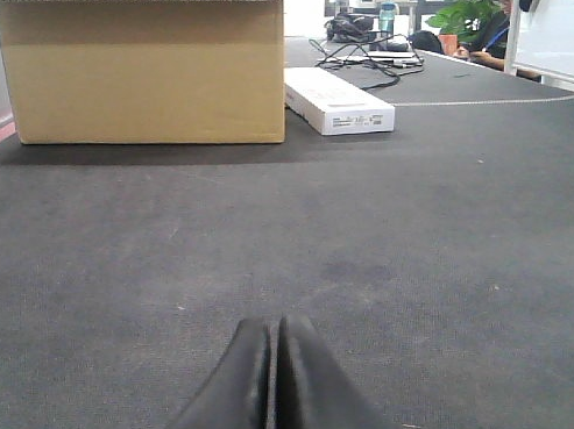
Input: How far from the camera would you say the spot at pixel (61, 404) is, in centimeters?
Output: Depth: 37.1 centimeters.
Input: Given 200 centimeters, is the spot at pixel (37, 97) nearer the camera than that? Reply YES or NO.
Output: YES.
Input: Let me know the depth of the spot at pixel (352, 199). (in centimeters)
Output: The spot at pixel (352, 199) sits about 73.1 centimeters away.
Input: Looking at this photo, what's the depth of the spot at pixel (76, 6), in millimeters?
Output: It's about 867 millimeters away.
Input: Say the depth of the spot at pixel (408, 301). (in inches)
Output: Depth: 19.4 inches.
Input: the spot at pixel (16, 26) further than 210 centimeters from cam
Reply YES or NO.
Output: NO.
